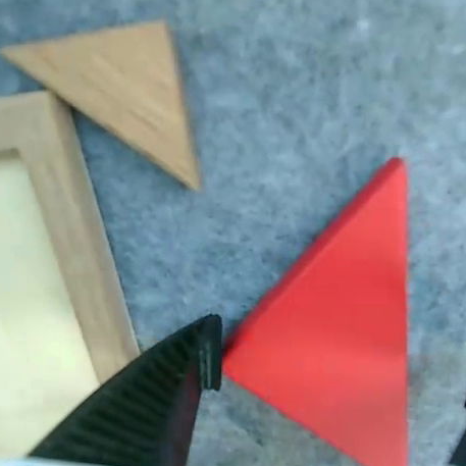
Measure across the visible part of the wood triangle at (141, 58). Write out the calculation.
Physical span ≈ 2.4 cm
Endpoints: (96, 123), (166, 23)
Span in the image = √((166 - 96)² + (123 - 23)²) = 122 px
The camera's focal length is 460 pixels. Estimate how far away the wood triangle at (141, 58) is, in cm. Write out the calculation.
Depth = focal length · physical span / span in the image = 460 · 2.4 / 122 = 9.0 cm
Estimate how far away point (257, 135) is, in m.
0.102
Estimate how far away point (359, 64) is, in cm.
9.6
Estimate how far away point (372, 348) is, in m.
0.115
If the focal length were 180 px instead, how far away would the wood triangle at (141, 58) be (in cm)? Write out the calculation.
Depth = focal length · physical span / span in the image = 180 · 2.4 / 122 = 3.5 cm
